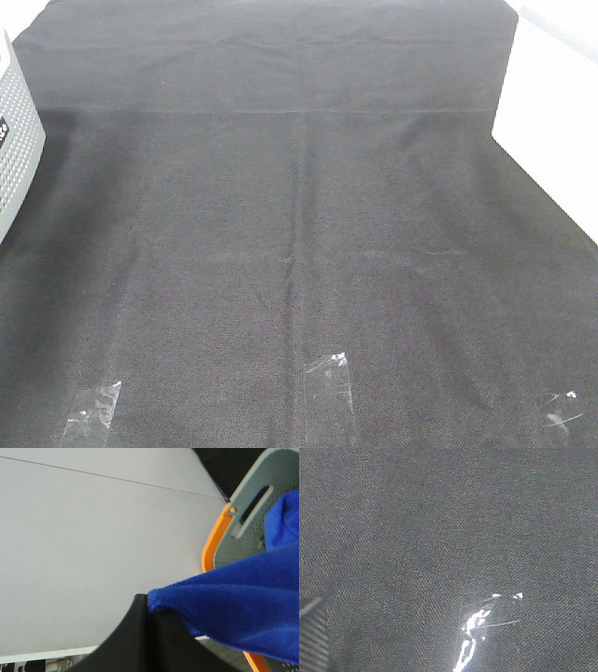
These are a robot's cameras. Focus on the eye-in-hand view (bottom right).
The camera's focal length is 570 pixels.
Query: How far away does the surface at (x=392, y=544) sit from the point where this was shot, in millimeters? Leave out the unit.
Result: 392
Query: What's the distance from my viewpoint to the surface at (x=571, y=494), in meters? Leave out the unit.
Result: 0.404
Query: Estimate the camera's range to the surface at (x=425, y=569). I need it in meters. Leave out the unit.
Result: 0.381
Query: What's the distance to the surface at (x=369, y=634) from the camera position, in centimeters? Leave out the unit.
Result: 35.9
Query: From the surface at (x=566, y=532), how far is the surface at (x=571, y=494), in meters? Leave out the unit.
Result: 0.033
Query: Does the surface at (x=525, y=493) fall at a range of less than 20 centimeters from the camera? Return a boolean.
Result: false
